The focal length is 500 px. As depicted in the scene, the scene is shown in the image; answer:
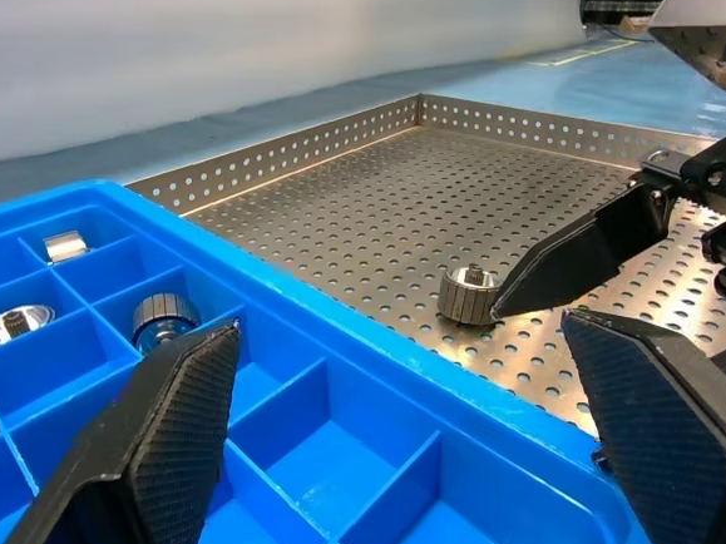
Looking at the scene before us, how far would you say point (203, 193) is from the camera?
46.6 cm

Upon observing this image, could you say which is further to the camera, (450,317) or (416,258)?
(416,258)

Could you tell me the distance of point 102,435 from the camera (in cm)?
6.4

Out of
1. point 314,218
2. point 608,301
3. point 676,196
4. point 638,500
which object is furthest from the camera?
point 314,218

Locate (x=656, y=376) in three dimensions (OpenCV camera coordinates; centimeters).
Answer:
(4.4, 1.6, 7.5)

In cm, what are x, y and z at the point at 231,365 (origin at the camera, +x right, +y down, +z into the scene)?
(-2.6, 1.9, 9.7)

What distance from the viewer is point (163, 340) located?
254 millimetres

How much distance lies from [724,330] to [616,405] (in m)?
0.25

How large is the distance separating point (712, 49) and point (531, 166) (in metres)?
0.39

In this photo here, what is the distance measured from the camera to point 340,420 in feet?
0.72

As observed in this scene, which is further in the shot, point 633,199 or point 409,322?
point 409,322

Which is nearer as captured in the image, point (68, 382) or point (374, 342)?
point (374, 342)

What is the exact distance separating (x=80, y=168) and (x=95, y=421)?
0.61 meters

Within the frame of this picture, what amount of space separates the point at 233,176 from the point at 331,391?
0.32m

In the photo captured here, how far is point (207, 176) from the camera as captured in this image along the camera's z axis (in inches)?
18.44

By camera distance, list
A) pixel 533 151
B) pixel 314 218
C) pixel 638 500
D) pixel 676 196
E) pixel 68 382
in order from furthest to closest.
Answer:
pixel 533 151
pixel 314 218
pixel 68 382
pixel 676 196
pixel 638 500

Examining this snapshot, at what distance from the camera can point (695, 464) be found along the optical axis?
67mm

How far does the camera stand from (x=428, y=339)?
0.28 meters

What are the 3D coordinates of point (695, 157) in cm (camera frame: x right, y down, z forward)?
(10.8, -3.7, 15.9)

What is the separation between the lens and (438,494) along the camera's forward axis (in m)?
0.19

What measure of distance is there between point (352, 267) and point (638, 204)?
0.21m

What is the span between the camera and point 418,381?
174mm

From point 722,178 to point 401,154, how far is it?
1.392ft
